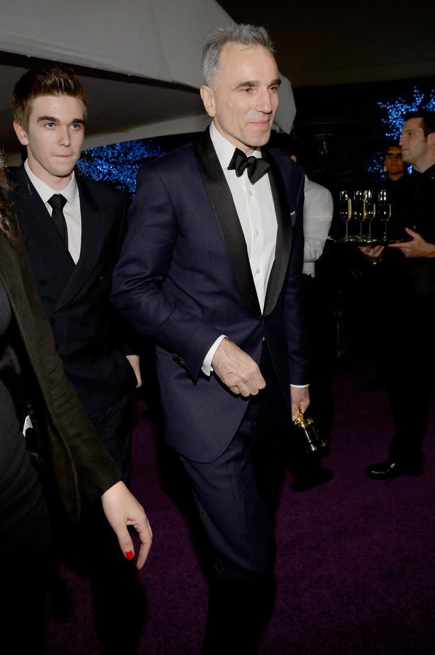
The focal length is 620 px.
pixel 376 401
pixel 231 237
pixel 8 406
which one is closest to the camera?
pixel 8 406

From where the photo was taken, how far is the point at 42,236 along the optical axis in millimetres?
2111

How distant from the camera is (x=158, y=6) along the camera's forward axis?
3004 mm

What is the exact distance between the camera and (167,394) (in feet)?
6.73

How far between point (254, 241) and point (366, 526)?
186 centimetres

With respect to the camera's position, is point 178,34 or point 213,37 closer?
point 213,37

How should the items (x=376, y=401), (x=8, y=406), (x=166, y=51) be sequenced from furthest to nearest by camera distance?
(x=376, y=401), (x=166, y=51), (x=8, y=406)

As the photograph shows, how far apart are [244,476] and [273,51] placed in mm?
1425

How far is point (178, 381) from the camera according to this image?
202 cm

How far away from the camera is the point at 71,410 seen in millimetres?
1331

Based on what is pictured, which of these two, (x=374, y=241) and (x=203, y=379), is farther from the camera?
(x=374, y=241)

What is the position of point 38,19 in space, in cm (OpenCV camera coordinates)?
(-67, -115, 231)

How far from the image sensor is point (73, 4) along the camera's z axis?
2479 millimetres

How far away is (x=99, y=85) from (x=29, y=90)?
43.1 inches

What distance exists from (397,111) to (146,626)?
14950 millimetres

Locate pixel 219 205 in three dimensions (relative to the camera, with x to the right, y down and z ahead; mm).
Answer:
(6, -385, 1959)

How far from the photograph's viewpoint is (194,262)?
6.44 ft

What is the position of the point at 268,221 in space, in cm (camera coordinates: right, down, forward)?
(17, -36, 211)

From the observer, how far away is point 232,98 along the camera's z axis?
1928 millimetres

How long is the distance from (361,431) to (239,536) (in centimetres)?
277

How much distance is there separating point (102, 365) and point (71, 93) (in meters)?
0.98

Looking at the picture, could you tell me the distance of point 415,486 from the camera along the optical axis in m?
3.62

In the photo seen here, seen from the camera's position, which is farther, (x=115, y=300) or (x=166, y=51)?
(x=166, y=51)
